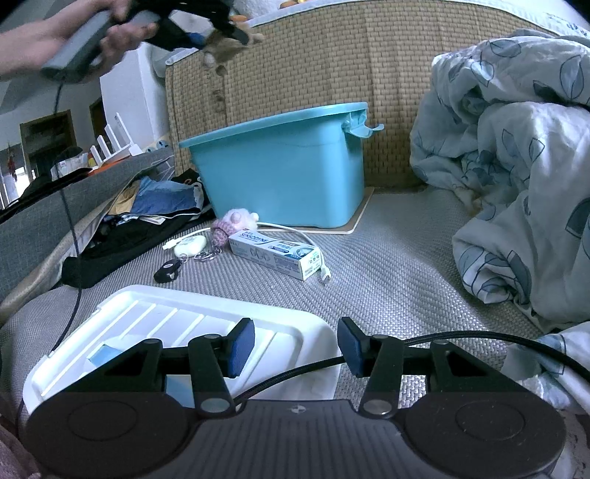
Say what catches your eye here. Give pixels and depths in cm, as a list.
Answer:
- rumpled pale-blue leaf-print quilt (516, 166): 18.2 cm

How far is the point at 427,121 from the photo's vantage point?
336 mm

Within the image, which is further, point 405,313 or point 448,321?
point 405,313

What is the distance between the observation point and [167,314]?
224 millimetres

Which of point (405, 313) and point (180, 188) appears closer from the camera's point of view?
point (405, 313)

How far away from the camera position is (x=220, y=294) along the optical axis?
26.2 centimetres

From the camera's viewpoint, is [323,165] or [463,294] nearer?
[463,294]

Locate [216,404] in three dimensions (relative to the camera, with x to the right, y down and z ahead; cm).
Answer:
(-1.8, 3.3, 5.5)

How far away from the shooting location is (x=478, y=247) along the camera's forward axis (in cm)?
19.7

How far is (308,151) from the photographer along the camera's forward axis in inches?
11.82

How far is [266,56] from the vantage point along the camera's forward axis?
47.9 centimetres

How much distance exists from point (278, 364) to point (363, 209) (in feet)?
0.97

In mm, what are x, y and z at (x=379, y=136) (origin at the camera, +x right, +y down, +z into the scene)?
(163, -242, 473)

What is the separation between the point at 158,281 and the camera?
0.31 m

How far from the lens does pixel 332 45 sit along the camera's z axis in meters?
0.43

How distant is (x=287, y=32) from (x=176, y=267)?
0.53 m

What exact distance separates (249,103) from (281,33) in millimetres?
184

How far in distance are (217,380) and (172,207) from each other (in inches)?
19.14
